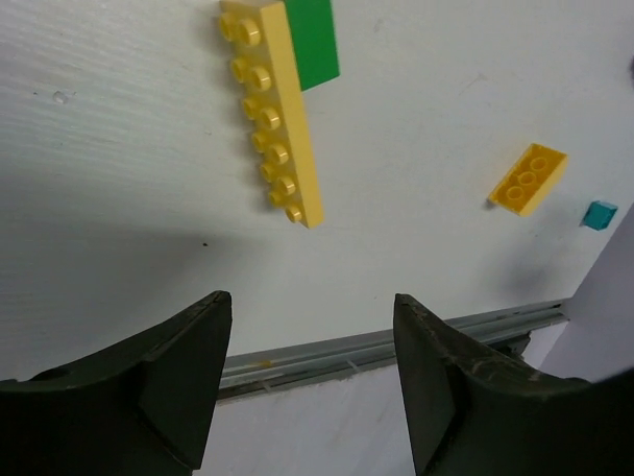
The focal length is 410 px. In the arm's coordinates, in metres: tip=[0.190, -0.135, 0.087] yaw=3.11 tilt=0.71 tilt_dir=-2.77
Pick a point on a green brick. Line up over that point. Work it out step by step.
Green brick: pixel (309, 16)
Where the gripper would land: (216, 215)
Offset right in the picture ≈ 0.033 m
Offset up in the picture ≈ 0.085 m
Picture right, in the arm's axes = (cos(yaw), sin(yaw)) = (cos(3.11), sin(3.11)) = (-1.000, 0.032)
Picture up, in the arm's axes = (-sin(yaw), cos(yaw)) = (-0.032, -1.000)
Move = offset right × picture right + offset up × picture up = 0.033 × (-1.000, 0.032) + 0.085 × (-0.032, -1.000) = (-0.036, -0.084) m
New position = tip + move = (0.190, -0.135) + (-0.036, -0.084) = (0.154, -0.219) m
Distance to move = √((-0.036)² + (-0.084)²) = 0.091 m
Lined up to begin with (within 0.02 m)? 0.091 ≥ 0.02, so no
